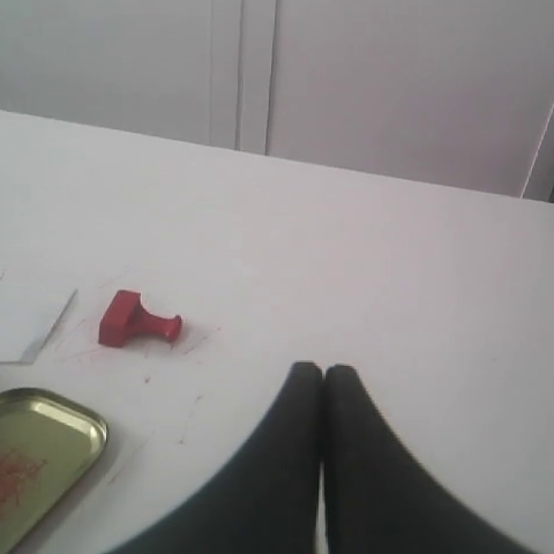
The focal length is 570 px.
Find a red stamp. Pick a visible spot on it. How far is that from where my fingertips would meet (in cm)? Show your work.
Where the fingertips would meet: pixel (321, 400), depth ≈ 12.0 cm
Red stamp: pixel (135, 321), depth ≈ 42.7 cm
Ahead = object depth − fingertip depth = 42.7 − 12.0 = 30.7 cm
Right of the fingertips ≈ -14.0 cm
Down from the fingertips ≈ 2.2 cm
Total distance = √(ahead² + right² + down²) = √(30.7² + (-14.0)² + 2.2²) = 33.8 cm
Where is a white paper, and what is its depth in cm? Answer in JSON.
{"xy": [7, 323], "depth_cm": 43.0}
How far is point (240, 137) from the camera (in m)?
0.87
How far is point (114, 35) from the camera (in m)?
0.83
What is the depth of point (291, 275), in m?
0.52
